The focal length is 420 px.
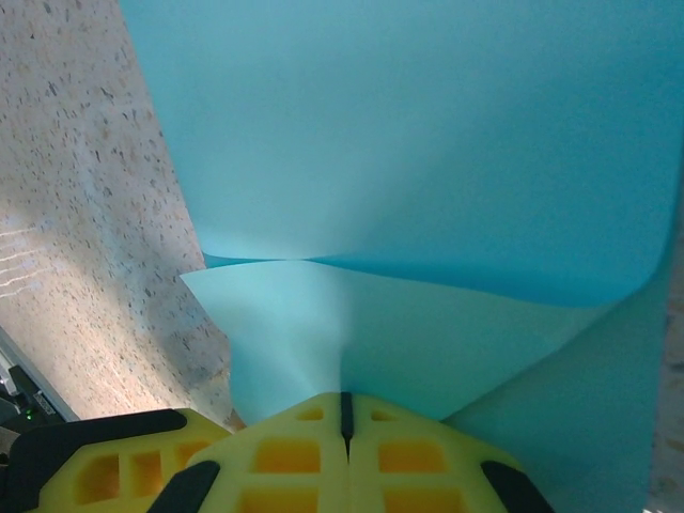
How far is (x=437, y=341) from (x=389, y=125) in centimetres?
3.7

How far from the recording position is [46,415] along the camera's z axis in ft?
1.346

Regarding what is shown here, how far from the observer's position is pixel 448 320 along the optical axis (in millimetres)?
70

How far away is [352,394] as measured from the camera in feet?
0.288

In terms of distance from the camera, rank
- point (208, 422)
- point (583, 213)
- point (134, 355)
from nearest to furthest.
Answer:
point (583, 213) < point (208, 422) < point (134, 355)

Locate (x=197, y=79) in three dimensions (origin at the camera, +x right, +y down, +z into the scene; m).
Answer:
(-0.031, -0.038, 0.088)

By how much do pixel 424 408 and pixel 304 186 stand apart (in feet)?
0.160

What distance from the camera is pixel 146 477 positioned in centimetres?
10.8

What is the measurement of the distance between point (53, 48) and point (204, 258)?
0.274 feet

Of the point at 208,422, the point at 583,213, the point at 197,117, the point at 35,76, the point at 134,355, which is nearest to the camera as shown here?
the point at 583,213

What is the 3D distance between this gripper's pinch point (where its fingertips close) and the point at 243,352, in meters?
0.039

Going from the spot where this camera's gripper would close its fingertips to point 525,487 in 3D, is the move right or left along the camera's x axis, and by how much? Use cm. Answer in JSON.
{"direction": "right", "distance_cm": 2.3}

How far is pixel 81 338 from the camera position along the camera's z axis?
0.238m

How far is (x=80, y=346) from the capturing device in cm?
24.8

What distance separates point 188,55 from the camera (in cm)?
8.7

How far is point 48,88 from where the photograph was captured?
0.460 feet

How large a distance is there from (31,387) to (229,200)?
48.2 cm

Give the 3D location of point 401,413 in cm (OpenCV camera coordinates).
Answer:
(1.1, 2.9, 7.8)

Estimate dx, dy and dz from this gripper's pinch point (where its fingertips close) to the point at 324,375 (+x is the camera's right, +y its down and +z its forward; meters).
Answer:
(-0.006, -0.008, 0.004)

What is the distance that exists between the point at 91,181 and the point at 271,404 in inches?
3.96

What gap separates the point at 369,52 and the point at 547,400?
2.28 inches

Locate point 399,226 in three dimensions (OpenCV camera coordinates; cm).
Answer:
(0.9, -0.6, 6.9)

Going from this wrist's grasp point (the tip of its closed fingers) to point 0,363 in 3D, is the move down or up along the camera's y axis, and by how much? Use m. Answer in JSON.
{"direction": "down", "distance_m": 0.087}

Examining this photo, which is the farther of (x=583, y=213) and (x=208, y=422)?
(x=208, y=422)

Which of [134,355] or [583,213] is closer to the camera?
[583,213]

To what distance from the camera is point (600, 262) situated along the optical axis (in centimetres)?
5.1
